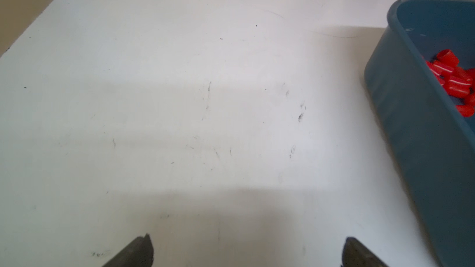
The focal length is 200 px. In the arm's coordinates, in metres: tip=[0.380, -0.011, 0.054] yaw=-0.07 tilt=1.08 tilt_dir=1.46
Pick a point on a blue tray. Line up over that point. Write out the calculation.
Blue tray: pixel (462, 158)
Spot straight below the gripper: (242, 256)
Error right in the image ≈ 0.124 m
Error up in the image ≈ 0.042 m
Image right, in the arm's axes = (cos(yaw), sin(yaw)) = (cos(-0.07), sin(-0.07)) = (0.998, -0.070)
Image up, in the arm's axes = (-sin(yaw), cos(yaw)) = (0.070, 0.998)
Move = error right · image right + error up · image up = 0.124 · (0.998, -0.070) + 0.042 · (0.070, 0.998) = (0.127, 0.033) m
Target = tip + move = (0.380, -0.011) + (0.127, 0.033) = (0.507, 0.022) m
Distance to move = √(0.127² + 0.033²) = 0.131 m
Already lined up (within 0.02 m)? 0.131 ≥ 0.02, so no
